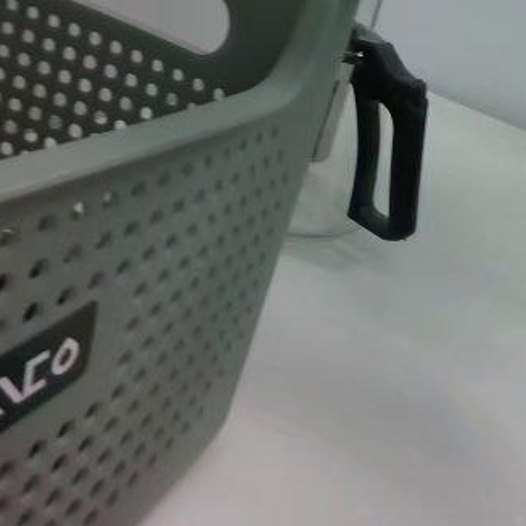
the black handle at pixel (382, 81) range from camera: 52.2 centimetres
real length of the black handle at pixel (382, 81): 10.8 centimetres
